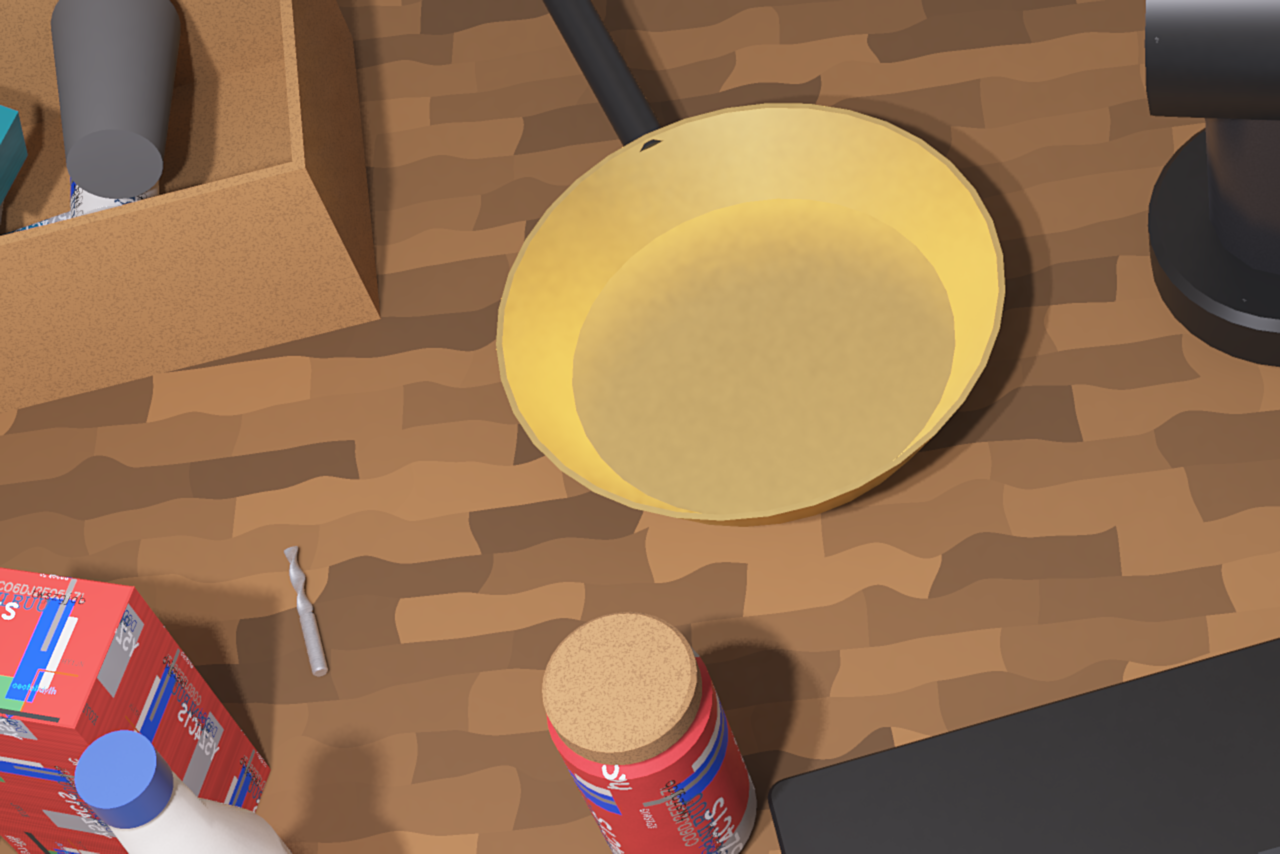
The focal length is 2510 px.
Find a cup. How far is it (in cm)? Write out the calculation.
Pixel: (115, 90)
Edges: (59, 99), (171, 99)
Apparent size = 171 - 59 = 112 px
Physical size ≈ 5.5 cm
Depth = focal length × physical size / apparent size = 2510 × 5.5 / 112 = 123.3 cm
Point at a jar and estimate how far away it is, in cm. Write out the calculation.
Pixel: (647, 739)
Edges: (571, 773), (723, 713)
Apparent size = √((723 - 571)² + (773 - 713)²) = 163 px
Physical size ≈ 6.5 cm
Depth = focal length × physical size / apparent size = 2510 × 6.5 / 163 = 100.1 cm
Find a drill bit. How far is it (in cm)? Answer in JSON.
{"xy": [306, 616], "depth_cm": 116.9}
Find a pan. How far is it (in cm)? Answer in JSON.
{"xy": [745, 304], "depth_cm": 122.0}
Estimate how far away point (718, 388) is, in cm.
119.5
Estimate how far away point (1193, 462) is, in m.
1.122
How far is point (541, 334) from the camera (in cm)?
121.1
